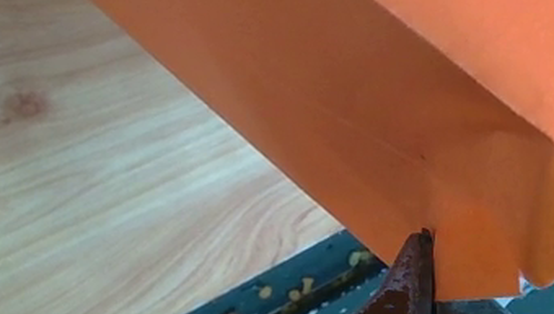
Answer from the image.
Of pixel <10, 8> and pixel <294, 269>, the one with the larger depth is pixel <294, 269>.
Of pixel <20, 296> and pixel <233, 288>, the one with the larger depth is pixel <233, 288>.
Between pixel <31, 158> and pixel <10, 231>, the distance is 3.1 centimeters.
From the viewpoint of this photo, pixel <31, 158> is 30.7 centimeters away.
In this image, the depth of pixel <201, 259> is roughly 34.5 centimeters.
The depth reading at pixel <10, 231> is 31.0 centimeters.
